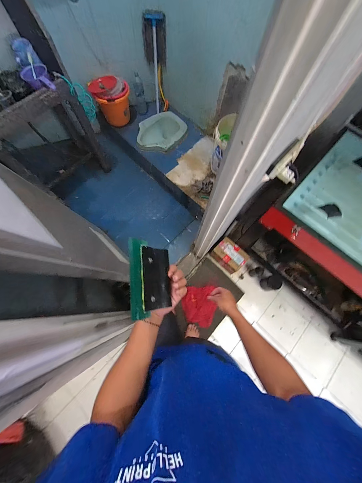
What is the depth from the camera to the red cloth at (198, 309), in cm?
142.4
